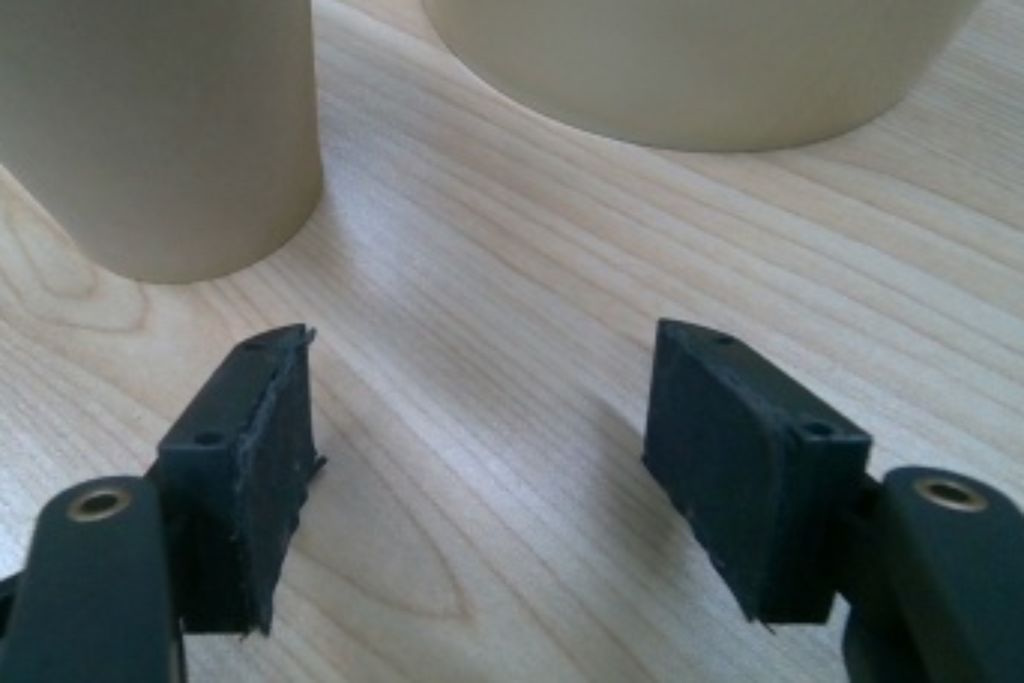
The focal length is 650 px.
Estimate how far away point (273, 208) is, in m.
0.120
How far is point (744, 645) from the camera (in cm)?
9.3
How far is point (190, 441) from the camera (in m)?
0.064
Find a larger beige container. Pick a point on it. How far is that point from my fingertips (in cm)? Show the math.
Where the fingertips would meet: at (478, 361), depth: about 11.2 cm
Larger beige container: at (708, 58), depth: about 12.5 cm
Forward = object depth - fingertip depth = 12.5 - 11.2 = 1.3 cm
Right of the fingertips: about 4.5 cm
Down from the fingertips: about -5.8 cm
Total distance = sqrt(forward^2 + right^2 + down^2) = sqrt(1.3^2 + 4.5^2 + (-5.8)^2) = 7.5 cm
